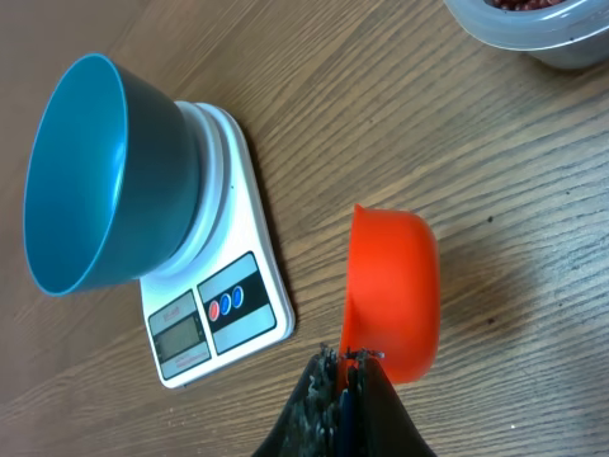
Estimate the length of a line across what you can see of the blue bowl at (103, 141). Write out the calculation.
Real size ≈ 13.5 cm
Edges: (92, 287), (134, 75)
Apparent size = √((134 - 92)² + (287 - 75)²) = 216 px
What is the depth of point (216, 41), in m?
0.381
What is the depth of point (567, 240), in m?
0.190
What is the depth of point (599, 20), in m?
0.134
